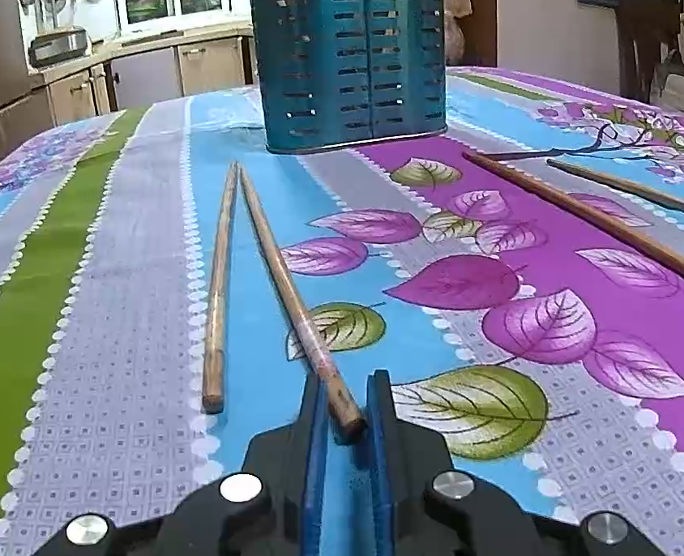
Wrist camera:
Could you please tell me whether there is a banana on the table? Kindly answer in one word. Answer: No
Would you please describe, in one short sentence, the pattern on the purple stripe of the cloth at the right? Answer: The purple stripe is decorated with printed leaves in pink and purple shades.
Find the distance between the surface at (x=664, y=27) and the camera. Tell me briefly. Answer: Depth: 148.0 centimeters.
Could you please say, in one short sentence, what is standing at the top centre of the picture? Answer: It is a teal slotted utensil holder.
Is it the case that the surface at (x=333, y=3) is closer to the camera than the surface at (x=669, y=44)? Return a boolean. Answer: True
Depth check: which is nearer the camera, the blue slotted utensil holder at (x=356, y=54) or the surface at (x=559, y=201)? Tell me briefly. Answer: The surface at (x=559, y=201), I think.
